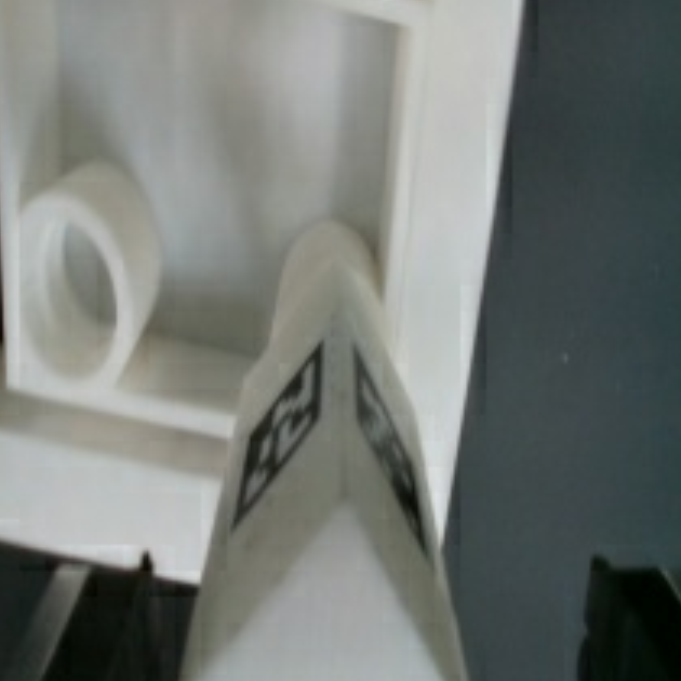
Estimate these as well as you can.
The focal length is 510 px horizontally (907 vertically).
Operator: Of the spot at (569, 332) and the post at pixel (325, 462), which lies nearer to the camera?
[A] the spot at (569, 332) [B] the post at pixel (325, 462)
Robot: B
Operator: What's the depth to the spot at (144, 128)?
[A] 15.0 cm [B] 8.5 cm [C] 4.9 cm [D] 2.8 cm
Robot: A
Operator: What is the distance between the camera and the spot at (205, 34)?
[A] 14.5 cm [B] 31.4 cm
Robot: A
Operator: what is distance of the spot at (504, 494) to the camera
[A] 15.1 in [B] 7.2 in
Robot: B
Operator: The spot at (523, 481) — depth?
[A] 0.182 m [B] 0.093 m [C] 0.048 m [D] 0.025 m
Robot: A
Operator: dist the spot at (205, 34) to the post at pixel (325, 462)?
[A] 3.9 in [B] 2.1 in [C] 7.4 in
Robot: A
